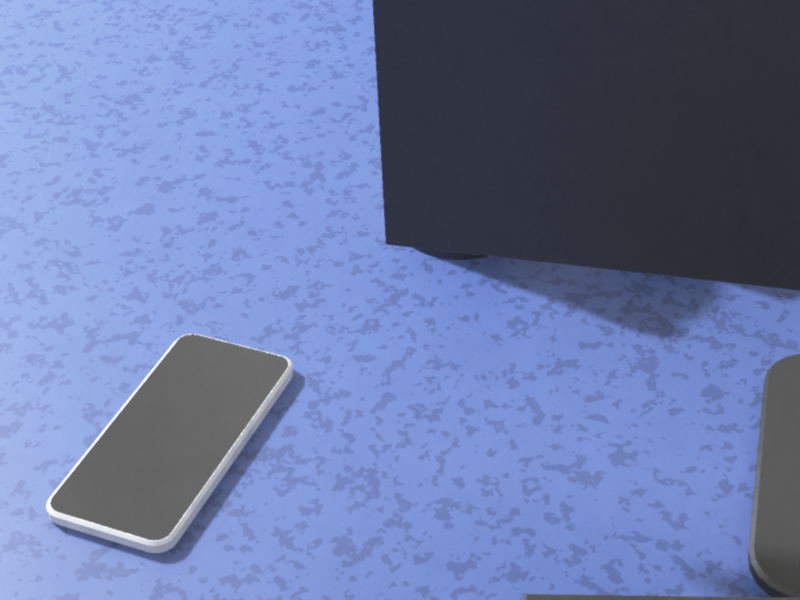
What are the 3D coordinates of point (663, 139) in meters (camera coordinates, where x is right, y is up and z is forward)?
(0.111, 0.068, 0.685)

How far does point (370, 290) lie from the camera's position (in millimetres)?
918

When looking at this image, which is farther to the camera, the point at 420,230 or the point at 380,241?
the point at 380,241

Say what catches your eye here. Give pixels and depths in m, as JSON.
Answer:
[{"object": "phone", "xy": [170, 443], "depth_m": 0.815}]

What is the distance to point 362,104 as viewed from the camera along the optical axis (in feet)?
3.517

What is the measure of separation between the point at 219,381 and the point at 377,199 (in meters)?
0.190

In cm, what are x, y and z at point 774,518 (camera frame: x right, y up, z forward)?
(17.5, -10.2, 75.7)

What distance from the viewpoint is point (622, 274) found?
921mm

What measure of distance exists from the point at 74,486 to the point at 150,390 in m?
0.075

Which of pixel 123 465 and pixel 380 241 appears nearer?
pixel 123 465

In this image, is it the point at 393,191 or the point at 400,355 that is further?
the point at 400,355

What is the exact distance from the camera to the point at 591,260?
0.733m

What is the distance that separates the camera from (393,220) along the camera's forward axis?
74.5 centimetres

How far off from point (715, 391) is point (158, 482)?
28.9 cm

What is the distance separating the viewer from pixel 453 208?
28.85 inches

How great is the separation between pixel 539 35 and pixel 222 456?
275 mm

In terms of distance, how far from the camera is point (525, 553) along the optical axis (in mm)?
760

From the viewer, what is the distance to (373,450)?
0.817m
